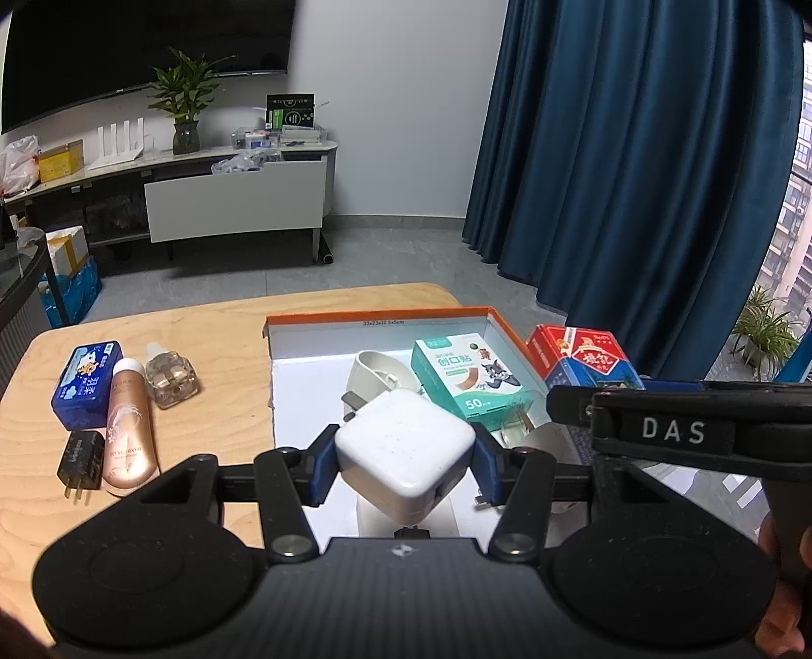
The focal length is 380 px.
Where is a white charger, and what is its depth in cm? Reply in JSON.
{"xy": [406, 446], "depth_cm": 12.0}
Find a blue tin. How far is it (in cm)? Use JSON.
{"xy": [88, 383], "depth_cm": 23.2}
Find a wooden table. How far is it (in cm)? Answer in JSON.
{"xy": [213, 325], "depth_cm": 37.2}
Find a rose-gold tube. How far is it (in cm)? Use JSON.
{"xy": [128, 431], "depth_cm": 22.2}
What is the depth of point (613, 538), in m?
0.055
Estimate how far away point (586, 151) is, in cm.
98.6
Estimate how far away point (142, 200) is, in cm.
100.9
